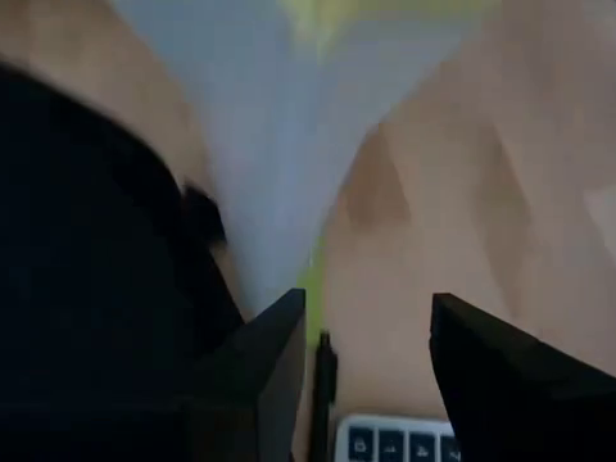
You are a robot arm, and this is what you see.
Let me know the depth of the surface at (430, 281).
28.3cm
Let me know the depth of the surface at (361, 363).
26.5cm
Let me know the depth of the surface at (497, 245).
29.2cm
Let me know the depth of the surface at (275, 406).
6.7cm
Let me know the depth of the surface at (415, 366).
26.4cm
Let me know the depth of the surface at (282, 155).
30.3cm
